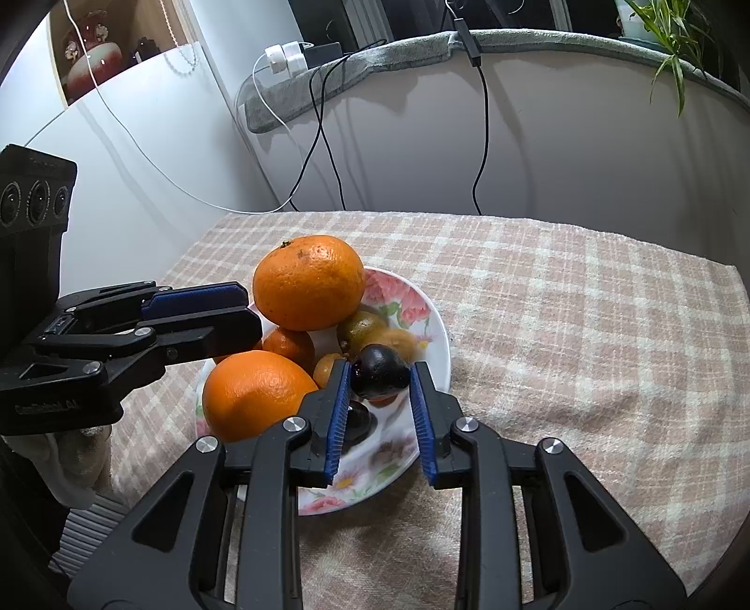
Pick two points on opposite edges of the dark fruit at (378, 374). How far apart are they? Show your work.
Physical span ~ 2.4 cm
Endpoints: (372, 344), (384, 398)
Apparent span = sqrt((384 - 372)**2 + (398 - 344)**2) = 55 px
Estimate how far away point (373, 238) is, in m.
0.30
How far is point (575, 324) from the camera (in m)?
0.17
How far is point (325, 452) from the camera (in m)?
0.07
